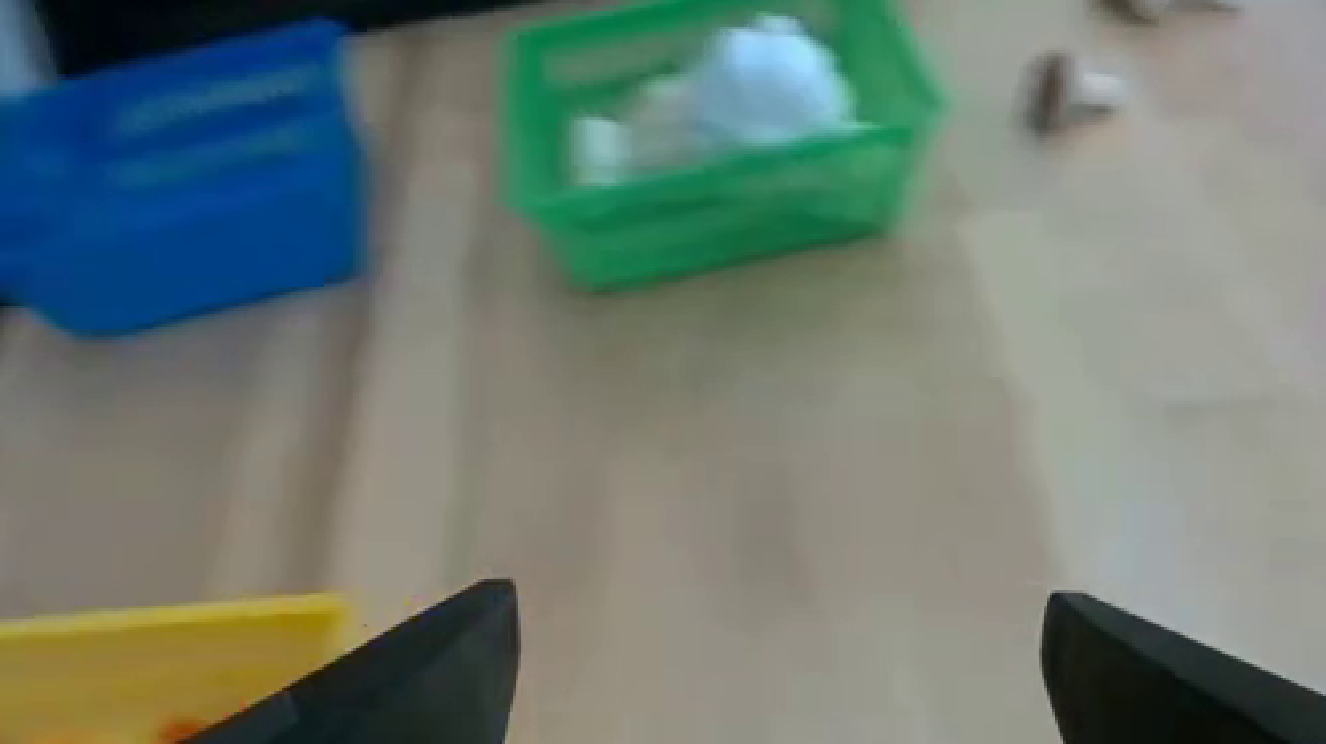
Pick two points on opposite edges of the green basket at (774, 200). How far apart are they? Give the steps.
Real size ≈ 15.1 cm
Opposite edges: (507, 171), (931, 81)
Size in the image = √((931 - 507)² + (171 - 81)²) = 433 px
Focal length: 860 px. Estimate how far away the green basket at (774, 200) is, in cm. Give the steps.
Distance = focal length · real size / size in the image = 860 · 15.1 / 433 = 30.0 cm
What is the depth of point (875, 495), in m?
0.277
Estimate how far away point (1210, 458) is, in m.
0.267
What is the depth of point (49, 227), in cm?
37.5
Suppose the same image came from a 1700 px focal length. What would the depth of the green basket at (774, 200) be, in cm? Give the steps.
Distance = focal length · real size / size in the image = 1700 · 15.1 / 433 = 59.3 cm
